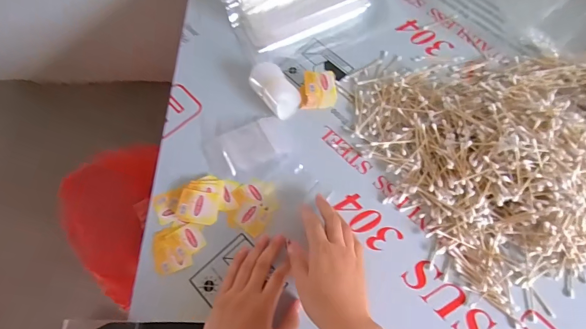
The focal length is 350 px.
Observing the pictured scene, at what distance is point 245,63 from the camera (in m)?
0.58

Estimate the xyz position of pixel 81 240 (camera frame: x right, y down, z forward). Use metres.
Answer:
(-0.421, 0.151, 0.691)

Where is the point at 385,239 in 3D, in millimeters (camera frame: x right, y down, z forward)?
(125, 102, 470)

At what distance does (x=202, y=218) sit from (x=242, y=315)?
140 mm

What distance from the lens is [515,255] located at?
1.496ft

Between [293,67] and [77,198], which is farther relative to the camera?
[77,198]

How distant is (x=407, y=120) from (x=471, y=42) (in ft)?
0.71

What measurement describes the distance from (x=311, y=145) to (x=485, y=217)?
0.26 meters

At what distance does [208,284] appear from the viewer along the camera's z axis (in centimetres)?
44.8

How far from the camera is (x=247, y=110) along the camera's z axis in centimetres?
54.3

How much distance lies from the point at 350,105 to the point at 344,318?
322 millimetres

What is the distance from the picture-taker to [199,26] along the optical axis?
0.62 metres

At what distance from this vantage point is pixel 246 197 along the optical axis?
0.49 metres

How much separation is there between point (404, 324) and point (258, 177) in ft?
0.89

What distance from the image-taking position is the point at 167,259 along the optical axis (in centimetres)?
45.4

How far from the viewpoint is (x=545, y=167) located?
17.13 inches

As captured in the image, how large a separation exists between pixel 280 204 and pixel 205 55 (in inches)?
11.76

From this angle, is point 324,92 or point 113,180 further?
point 113,180

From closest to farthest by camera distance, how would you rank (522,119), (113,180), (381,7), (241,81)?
(522,119), (241,81), (381,7), (113,180)

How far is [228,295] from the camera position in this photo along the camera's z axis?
416 millimetres

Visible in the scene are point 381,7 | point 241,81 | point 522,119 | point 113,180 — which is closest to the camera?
point 522,119

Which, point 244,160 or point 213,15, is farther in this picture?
point 213,15

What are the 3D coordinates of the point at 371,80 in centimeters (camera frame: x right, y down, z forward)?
(12.7, -13.6, 56.5)
